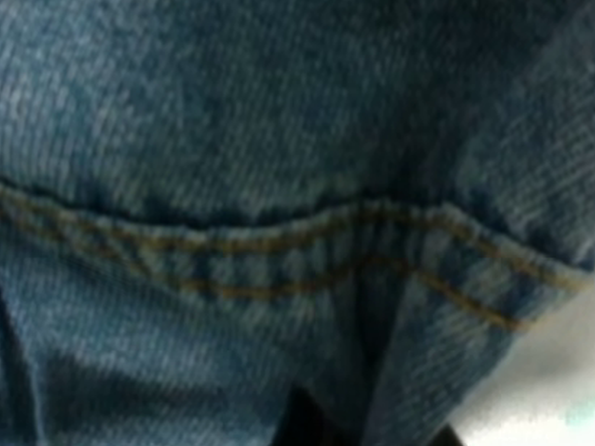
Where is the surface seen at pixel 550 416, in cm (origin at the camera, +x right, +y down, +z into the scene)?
(3.4, 2.6, 11.8)

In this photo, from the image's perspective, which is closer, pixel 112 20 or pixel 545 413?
pixel 112 20

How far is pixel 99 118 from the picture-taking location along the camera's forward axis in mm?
94

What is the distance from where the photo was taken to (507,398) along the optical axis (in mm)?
117

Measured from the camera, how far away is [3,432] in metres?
0.108

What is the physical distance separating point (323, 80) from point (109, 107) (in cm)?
2.3

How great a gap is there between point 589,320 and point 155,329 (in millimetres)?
55

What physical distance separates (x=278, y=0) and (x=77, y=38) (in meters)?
0.021

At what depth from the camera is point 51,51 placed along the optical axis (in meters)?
0.092

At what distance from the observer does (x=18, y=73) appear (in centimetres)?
9.2

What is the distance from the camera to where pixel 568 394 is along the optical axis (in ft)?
0.381

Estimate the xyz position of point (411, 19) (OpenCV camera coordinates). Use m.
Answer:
(0.012, -0.022, 0.095)

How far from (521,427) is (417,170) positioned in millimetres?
42

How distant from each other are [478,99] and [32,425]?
0.214 ft

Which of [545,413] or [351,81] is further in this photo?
[545,413]

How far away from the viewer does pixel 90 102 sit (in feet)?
0.307

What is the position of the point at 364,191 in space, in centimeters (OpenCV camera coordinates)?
(0.8, -0.4, 10.0)

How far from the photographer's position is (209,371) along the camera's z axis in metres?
0.106

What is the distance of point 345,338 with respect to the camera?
104 millimetres

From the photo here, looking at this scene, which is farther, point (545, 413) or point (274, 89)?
point (545, 413)
